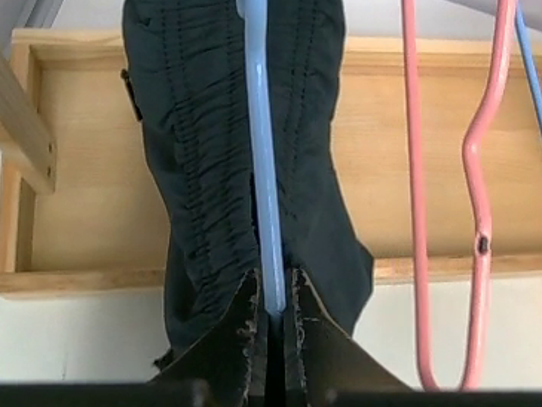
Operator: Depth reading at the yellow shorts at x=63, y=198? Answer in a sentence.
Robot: I don't see any yellow shorts in this image.
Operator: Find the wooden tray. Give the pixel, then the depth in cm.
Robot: x=72, y=223, 51.3 centimeters
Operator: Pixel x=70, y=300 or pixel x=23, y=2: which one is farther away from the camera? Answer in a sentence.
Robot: From the camera's viewpoint, the farther of pixel x=70, y=300 and pixel x=23, y=2 is pixel x=23, y=2.
